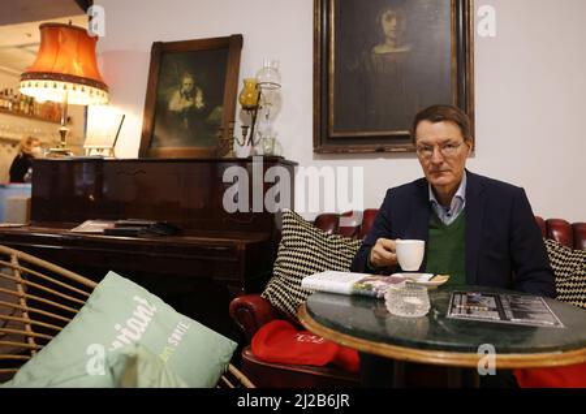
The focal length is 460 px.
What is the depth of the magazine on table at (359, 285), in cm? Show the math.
Edge pixels: (301, 279), (390, 287)
True span ≈ 25.9 cm
Span in the image = √((390 − 301)² + (287 − 279)²) = 89 px
Distance = focal length × true span ÷ span in the image = 460 × 25.9 ÷ 89 = 133.9 cm
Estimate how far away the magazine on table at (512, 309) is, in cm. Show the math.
Edge pixels: (447, 311), (562, 322)
True span ≈ 29.6 cm
Span in the image = √((562 − 447)² + (322 − 311)²) = 116 px
Distance = focal length × true span ÷ span in the image = 460 × 29.6 ÷ 116 = 117.4 cm
